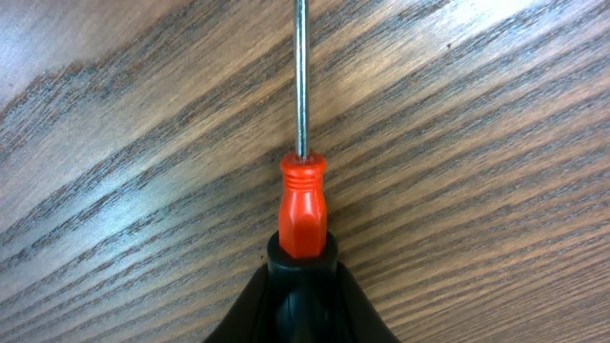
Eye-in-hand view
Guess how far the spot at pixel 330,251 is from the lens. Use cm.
The depth is 7.8 centimetres.
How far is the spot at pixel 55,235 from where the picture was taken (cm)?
About 9.1 centimetres from the camera.
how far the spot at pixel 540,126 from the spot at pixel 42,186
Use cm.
Roughly 12.8 centimetres.
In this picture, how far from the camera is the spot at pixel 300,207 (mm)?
Somewhere near 71 millimetres.
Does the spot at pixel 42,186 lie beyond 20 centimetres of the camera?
No.
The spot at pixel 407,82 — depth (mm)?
Looks like 69 millimetres.
